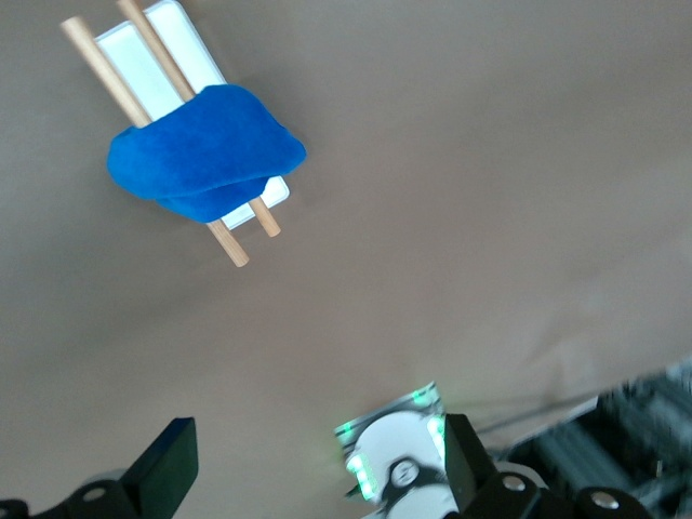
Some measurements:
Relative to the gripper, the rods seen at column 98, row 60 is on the left.
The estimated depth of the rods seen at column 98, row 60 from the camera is 32.1 cm.
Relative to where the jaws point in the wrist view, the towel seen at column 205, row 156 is 13.9 cm up.
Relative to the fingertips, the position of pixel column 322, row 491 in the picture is lower.
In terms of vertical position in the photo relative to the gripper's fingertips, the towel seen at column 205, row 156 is further up.
